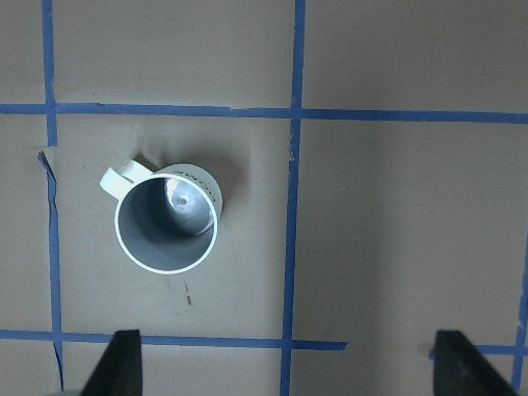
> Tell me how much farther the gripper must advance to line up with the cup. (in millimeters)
327
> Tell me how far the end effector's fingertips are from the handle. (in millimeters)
274
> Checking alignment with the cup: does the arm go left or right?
left
